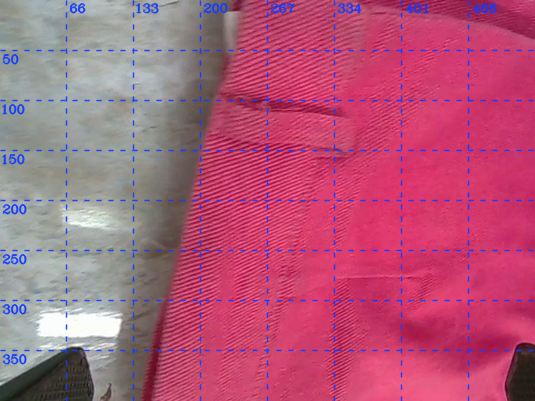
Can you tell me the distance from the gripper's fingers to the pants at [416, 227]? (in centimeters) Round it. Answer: 11 cm
